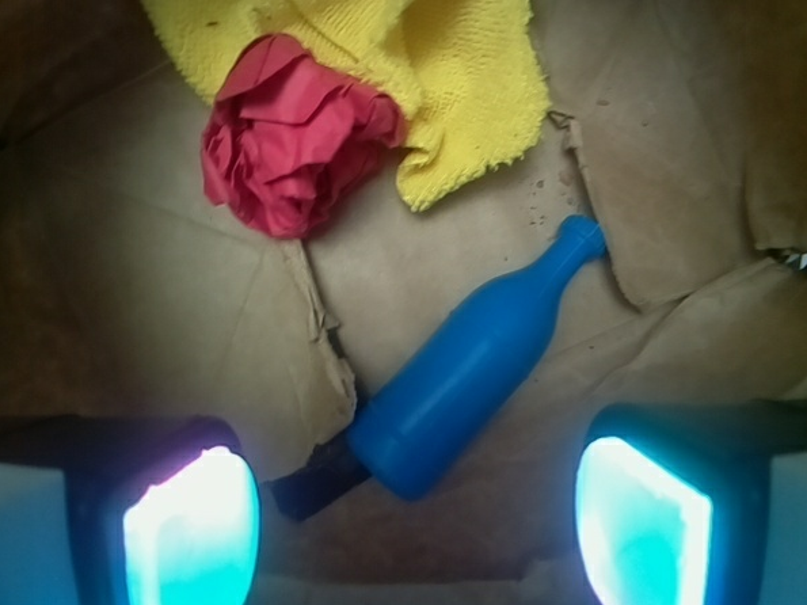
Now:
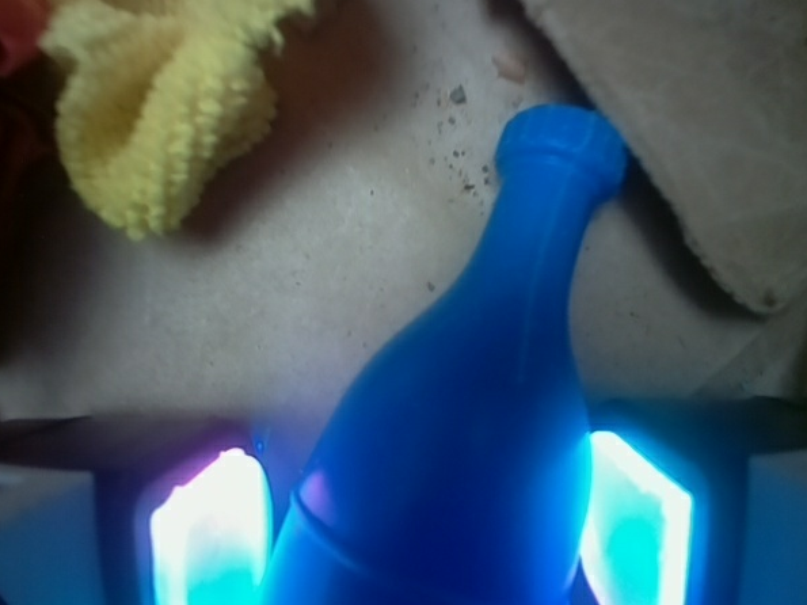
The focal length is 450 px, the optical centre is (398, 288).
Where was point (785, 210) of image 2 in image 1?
[658, 269]
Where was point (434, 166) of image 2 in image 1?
[521, 210]
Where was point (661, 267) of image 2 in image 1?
[599, 278]
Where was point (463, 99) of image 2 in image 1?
[541, 186]
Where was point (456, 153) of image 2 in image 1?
[531, 207]
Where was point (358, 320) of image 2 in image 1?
[474, 264]
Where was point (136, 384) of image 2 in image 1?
[376, 264]
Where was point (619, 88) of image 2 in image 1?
[604, 202]
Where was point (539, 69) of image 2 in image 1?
[576, 182]
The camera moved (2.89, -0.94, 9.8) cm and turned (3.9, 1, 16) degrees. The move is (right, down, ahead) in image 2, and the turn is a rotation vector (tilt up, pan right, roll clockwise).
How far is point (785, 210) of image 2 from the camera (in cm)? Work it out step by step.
Same point in image 1: (658, 269)
Lens distortion: too large to triangulate
Depth by eye: about 6.2 cm
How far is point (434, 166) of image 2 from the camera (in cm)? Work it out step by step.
Same point in image 1: (521, 210)
Lens distortion: small
Without the rotation = (521, 210) rotated by (-3.9, -1, -16) degrees = (490, 212)
Parallax in x = 490 - 434 = 56 px
Pixels from centre = 490 - 398 = 92 px
Depth = (focal length * move right - pixels from centre * move ahead) / parallax = (450 * 2.89 - 92 * 9.8) / 56 = (1300.5 - 901.6) / 56 = 398.9 / 56 = 7.1 cm
